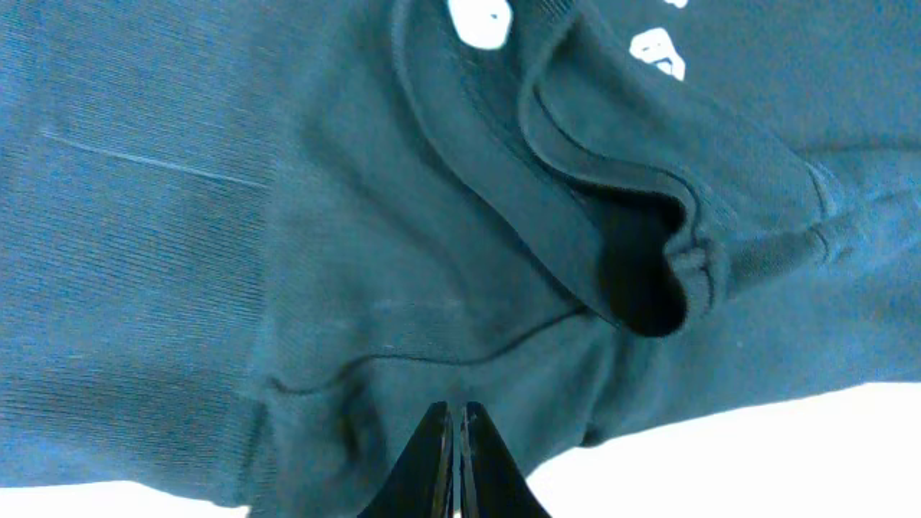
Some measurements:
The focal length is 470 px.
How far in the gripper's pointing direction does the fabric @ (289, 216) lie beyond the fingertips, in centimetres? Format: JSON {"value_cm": 3.5}
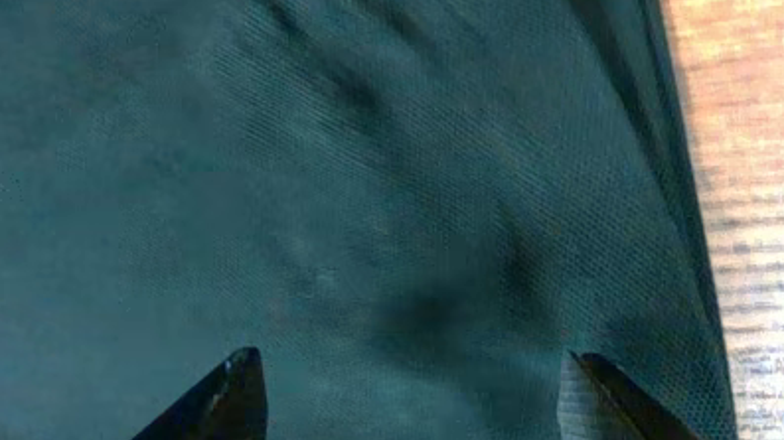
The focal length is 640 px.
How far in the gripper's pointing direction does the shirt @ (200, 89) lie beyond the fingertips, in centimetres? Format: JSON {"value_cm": 3.9}
